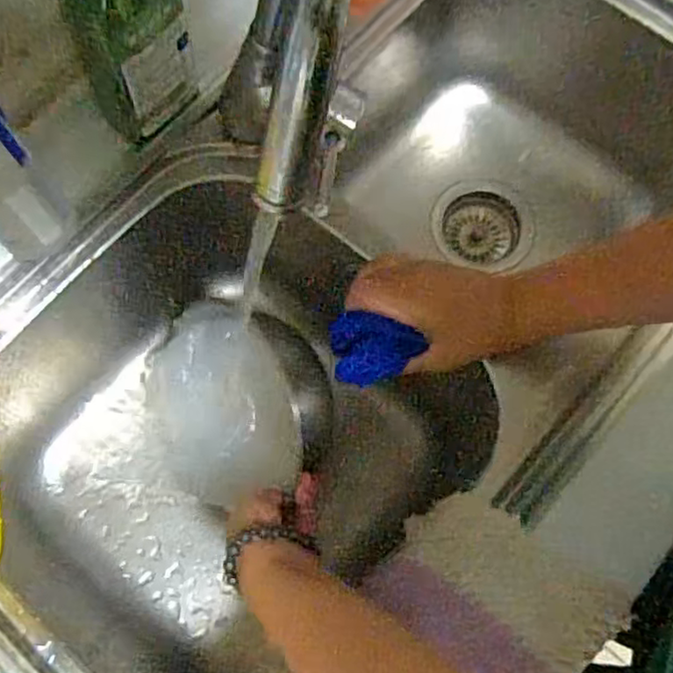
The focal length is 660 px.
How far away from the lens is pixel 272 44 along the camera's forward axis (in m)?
0.45

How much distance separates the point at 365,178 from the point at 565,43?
23.7cm

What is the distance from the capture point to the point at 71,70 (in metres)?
0.51

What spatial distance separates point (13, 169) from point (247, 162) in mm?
195

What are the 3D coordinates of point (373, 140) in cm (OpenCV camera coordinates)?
(4.0, -22.1, 77.2)

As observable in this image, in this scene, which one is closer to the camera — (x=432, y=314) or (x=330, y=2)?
(x=330, y=2)

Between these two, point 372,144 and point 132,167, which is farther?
point 372,144

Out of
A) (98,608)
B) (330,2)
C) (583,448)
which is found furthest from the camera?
(98,608)

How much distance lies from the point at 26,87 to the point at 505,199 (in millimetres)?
505

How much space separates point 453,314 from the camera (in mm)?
466

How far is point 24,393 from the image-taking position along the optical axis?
2.040ft

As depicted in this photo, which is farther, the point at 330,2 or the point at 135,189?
the point at 135,189

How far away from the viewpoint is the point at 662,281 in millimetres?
430

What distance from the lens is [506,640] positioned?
441mm

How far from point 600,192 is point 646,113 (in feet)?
0.27

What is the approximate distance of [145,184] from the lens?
544 millimetres

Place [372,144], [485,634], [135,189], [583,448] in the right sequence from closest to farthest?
[485,634] < [583,448] < [135,189] < [372,144]

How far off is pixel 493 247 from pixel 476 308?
1.066 feet

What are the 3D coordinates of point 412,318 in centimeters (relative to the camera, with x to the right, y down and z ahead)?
(5.2, -1.2, 46.9)

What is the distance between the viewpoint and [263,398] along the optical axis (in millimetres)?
642

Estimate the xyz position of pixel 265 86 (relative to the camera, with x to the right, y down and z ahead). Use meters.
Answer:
(-0.051, -0.175, 0.472)

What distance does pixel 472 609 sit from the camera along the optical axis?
446 millimetres

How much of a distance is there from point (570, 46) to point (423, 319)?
392 mm
